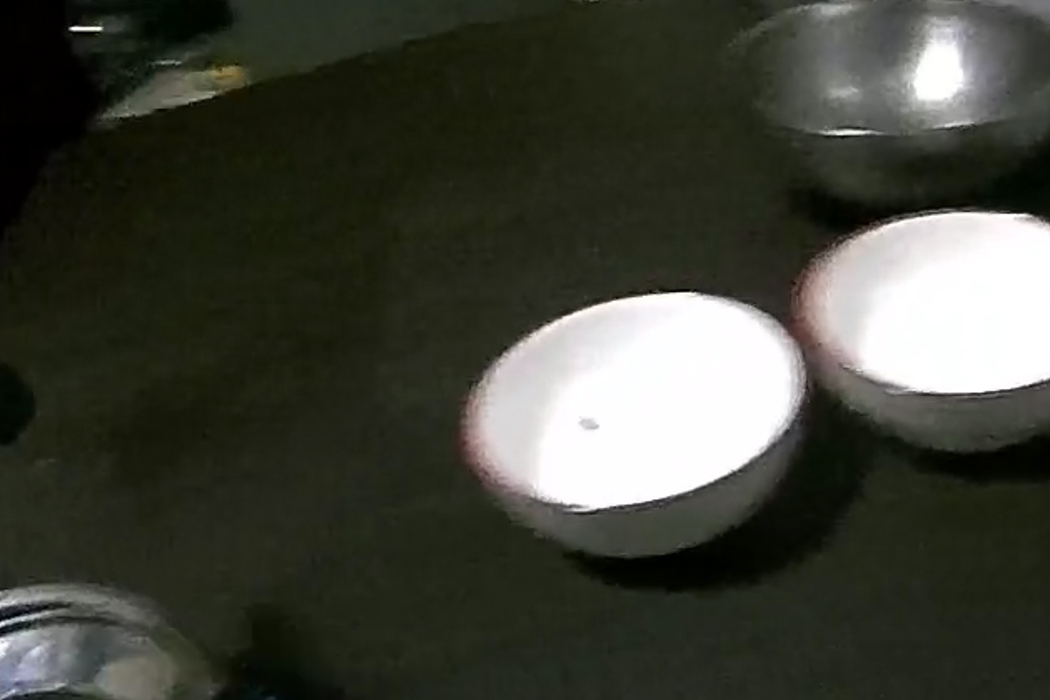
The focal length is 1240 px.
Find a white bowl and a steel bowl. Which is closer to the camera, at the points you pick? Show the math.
White bowl: pixel (636, 426), depth ≈ 35.4 cm
Steel bowl: pixel (923, 65), depth ≈ 47.0 cm
Depths: 35.4 < 47.0
Closer: white bowl
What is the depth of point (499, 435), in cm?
33.3
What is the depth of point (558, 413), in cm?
35.4
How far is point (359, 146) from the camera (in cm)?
56.9
